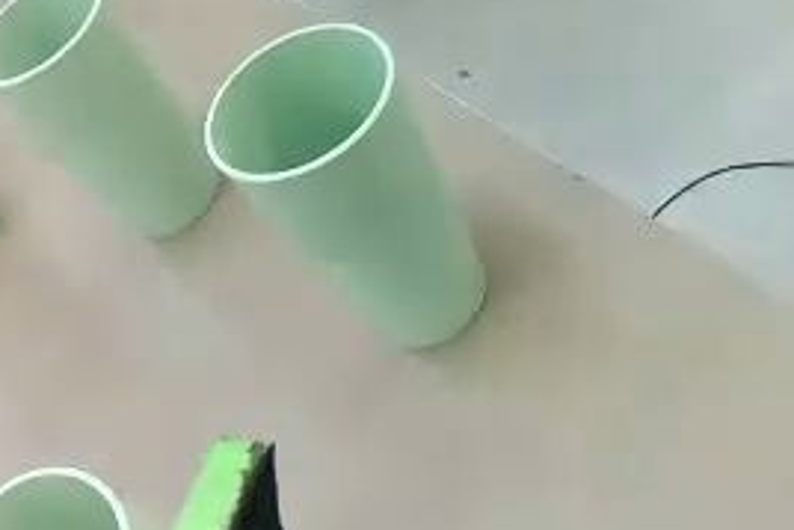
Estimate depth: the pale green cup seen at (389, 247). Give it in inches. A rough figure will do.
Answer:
About 19 in
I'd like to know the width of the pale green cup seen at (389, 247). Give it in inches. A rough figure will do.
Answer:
About 3 in
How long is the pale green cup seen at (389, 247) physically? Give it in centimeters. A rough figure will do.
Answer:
About 17 cm
